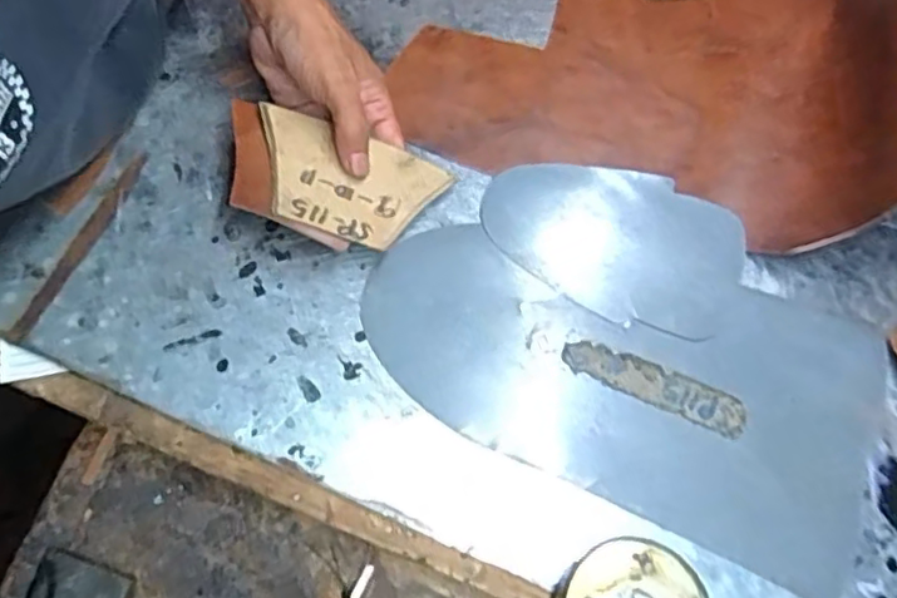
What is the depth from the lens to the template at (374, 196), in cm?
46.6
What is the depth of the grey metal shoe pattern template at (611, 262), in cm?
48.5
